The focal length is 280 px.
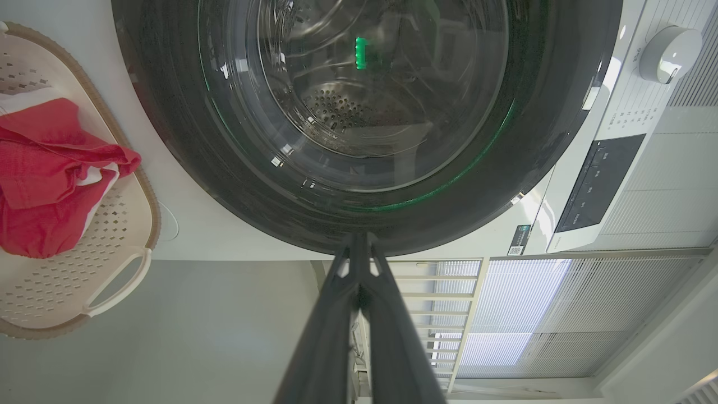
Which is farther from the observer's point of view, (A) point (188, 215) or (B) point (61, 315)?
(A) point (188, 215)

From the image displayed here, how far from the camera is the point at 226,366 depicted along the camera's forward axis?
2.809 ft

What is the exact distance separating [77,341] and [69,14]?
477 mm

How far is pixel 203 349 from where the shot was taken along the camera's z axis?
74.1 cm

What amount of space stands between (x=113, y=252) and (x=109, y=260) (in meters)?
0.015

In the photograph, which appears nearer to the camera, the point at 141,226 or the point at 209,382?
the point at 141,226

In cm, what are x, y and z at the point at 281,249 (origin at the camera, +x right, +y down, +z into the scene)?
(-13.1, 6.2, 46.1)

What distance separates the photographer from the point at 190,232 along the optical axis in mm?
467

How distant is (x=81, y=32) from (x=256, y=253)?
0.387m

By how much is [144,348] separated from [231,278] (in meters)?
0.343

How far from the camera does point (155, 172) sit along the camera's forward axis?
0.409 metres

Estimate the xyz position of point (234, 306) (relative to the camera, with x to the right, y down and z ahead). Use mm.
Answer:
(-412, 310, 899)

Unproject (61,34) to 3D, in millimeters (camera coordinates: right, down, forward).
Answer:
(-400, -240, 337)

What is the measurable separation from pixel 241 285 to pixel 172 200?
0.578m

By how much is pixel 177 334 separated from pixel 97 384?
0.197m

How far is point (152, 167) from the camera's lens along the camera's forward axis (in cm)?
40.5

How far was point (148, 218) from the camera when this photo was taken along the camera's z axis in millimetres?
421

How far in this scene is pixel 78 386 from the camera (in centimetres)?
40.8

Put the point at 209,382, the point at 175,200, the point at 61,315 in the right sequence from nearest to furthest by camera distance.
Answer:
the point at 61,315 < the point at 175,200 < the point at 209,382

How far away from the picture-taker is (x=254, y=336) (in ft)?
3.418

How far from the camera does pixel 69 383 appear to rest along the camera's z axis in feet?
1.291

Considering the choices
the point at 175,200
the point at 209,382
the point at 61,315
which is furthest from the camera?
the point at 209,382
